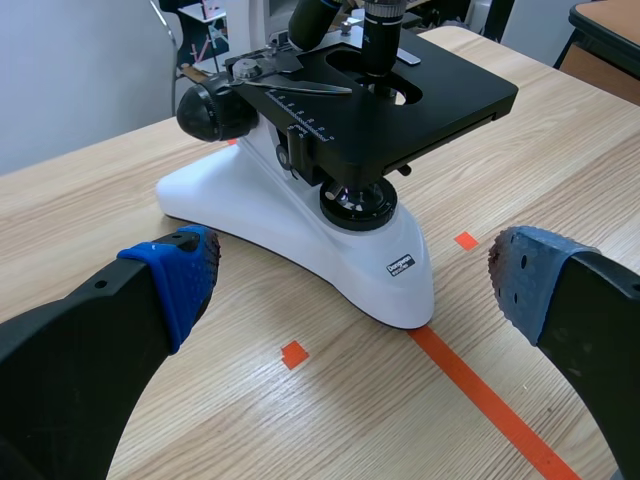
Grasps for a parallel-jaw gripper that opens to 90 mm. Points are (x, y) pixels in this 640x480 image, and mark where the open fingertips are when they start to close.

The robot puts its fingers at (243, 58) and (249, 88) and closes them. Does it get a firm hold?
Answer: Yes

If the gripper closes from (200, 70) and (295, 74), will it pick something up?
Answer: Yes

